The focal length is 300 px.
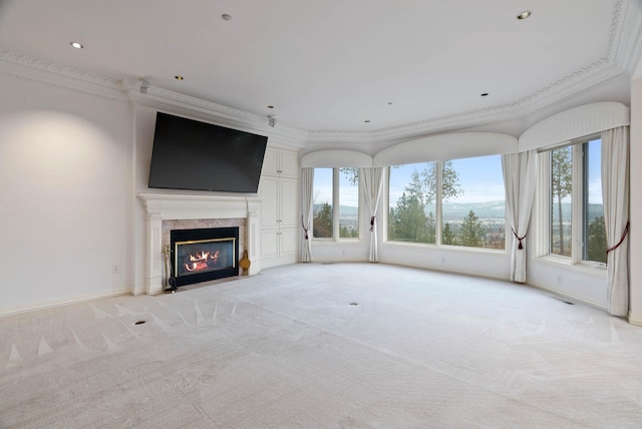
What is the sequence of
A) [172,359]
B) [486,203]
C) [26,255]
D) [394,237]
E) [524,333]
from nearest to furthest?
[172,359] → [524,333] → [26,255] → [486,203] → [394,237]

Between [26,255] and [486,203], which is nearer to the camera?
[26,255]

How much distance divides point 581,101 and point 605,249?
200 cm

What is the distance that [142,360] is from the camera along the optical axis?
2.47m

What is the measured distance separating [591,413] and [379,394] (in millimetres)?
1285

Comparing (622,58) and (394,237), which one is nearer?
(622,58)

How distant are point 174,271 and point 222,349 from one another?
7.98 ft

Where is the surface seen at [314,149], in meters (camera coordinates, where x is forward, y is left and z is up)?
(6.95, 0.15, 1.51)

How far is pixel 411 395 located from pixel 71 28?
437 centimetres

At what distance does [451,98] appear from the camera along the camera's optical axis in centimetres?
468

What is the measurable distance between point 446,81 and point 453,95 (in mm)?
610

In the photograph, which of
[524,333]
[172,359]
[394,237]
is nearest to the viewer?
[172,359]

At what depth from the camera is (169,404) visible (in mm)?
1914

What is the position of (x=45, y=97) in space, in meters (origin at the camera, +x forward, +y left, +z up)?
(3.71, 3.43, 1.46)

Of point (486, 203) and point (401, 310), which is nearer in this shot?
point (401, 310)

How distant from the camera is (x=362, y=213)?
278 inches

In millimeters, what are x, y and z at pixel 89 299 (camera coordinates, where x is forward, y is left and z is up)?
(4020, 3124, -1145)

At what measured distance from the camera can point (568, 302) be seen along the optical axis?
4.00m

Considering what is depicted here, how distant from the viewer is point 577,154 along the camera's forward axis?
4.27m

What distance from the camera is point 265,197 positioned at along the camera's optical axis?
20.7ft

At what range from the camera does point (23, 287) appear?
3.57 meters

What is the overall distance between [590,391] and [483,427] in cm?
99

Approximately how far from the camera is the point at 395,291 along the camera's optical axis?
4.53 meters
